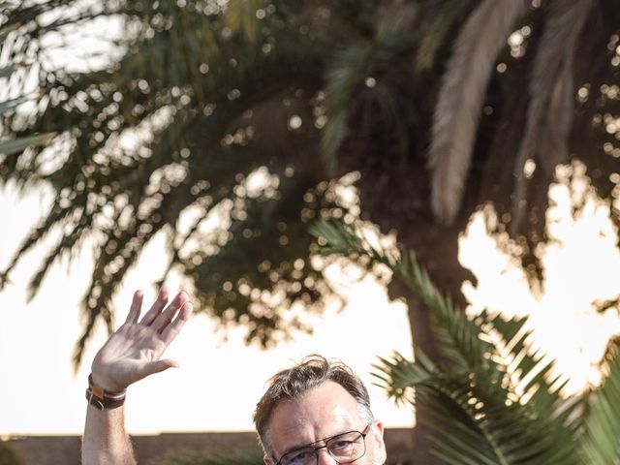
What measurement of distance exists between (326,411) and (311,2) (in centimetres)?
1137

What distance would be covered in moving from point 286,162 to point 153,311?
1132 centimetres

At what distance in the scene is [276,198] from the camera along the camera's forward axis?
49.1ft

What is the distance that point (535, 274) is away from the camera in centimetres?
1484

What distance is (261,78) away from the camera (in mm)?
12172

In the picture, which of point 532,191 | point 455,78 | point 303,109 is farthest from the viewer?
point 303,109

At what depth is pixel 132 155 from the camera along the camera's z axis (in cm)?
1131

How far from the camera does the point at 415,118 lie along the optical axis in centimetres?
1223

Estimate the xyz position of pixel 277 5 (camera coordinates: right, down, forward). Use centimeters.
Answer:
(-31, -218, 1112)

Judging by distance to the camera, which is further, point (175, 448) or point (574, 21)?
point (175, 448)

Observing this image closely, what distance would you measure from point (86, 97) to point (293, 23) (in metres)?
2.93

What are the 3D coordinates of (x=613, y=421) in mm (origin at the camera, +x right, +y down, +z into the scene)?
(1137, 709, 4336)

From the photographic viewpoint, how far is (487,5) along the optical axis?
9258 millimetres

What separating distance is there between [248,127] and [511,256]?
3876 mm

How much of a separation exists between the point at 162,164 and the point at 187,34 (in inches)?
118

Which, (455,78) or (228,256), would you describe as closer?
(455,78)

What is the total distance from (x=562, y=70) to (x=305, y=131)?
5.68m

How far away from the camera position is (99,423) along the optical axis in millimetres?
3318

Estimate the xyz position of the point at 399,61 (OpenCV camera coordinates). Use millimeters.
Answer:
(952, -1817, 12305)

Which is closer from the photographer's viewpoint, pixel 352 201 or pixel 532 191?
pixel 532 191

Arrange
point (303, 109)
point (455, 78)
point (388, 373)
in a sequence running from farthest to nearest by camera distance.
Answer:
point (303, 109), point (455, 78), point (388, 373)

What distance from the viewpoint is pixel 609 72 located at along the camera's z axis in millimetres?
10820

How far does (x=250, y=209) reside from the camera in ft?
50.1
